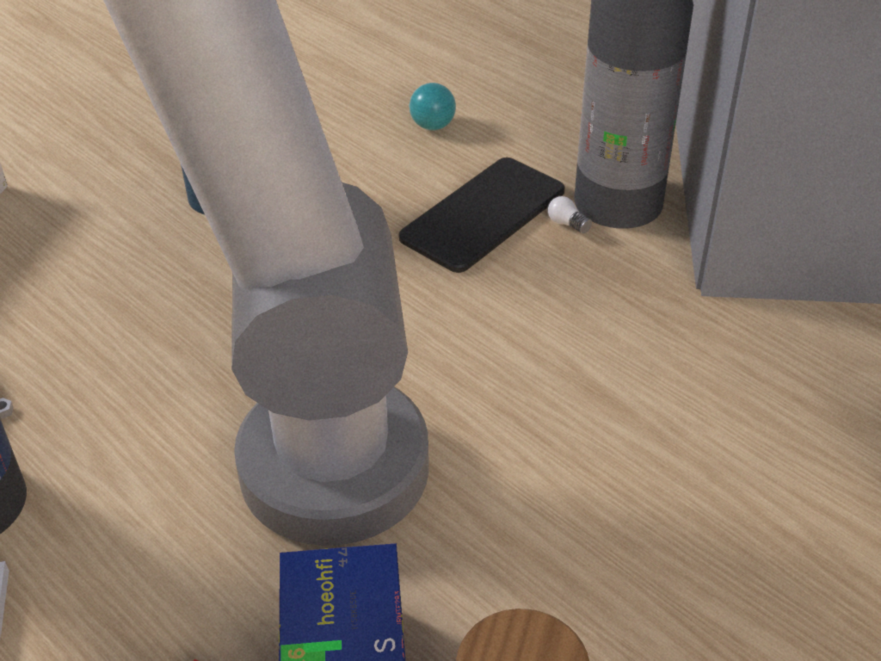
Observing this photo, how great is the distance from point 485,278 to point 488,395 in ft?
0.418

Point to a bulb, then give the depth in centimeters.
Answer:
(568, 214), 97.7 centimeters

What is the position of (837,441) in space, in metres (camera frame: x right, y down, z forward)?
(0.274, 0.077, 0.820)

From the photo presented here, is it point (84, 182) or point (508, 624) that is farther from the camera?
point (84, 182)

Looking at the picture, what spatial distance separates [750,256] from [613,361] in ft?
0.439

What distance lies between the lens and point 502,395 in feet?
2.802

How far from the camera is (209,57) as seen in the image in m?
0.538

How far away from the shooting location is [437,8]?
126.0 cm

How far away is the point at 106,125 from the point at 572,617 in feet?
2.164

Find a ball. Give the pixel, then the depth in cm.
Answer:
[432,106], 106.5 cm

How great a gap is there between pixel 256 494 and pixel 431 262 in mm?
284

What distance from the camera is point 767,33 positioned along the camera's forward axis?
77.0 cm

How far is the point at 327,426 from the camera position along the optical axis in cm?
71.8

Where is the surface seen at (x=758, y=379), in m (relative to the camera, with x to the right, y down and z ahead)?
(0.231, 0.036, 0.863)

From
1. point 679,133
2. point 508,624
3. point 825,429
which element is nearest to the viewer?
point 508,624

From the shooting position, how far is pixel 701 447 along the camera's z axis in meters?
0.817

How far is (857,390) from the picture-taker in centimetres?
85.5

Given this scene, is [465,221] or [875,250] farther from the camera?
[465,221]

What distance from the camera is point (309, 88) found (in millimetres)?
1150
